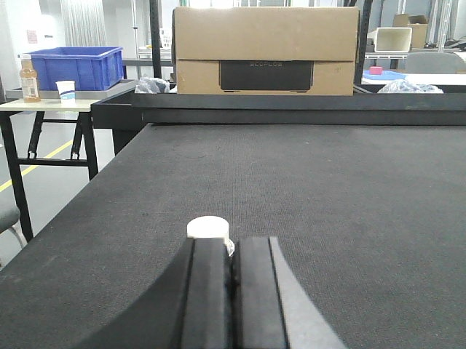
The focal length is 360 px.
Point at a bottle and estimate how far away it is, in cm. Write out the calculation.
Pixel: (29, 79)
Edges: (25, 53), (31, 102)
Size in the image = √((31 - 25)² + (102 - 53)²) = 49 px
Real size ≈ 17.4 cm
Distance = focal length · real size / size in the image = 360 · 17.4 / 49 = 127.8 cm
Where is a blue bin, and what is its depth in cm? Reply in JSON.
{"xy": [73, 67], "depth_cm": 133.2}
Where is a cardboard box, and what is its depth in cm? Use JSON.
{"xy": [266, 51], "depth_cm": 89.1}
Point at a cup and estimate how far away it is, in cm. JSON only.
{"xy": [66, 89], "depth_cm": 128.5}
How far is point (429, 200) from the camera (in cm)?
51.9
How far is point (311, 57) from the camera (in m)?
0.896
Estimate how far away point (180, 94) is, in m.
0.914
